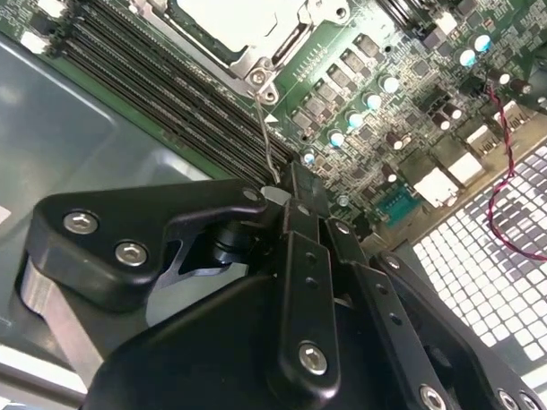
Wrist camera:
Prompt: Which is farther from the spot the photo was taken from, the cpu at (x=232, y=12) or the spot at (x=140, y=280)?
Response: cpu at (x=232, y=12)

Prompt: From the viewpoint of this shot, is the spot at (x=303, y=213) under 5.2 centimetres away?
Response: no

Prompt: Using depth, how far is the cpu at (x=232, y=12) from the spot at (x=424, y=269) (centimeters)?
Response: 17.1

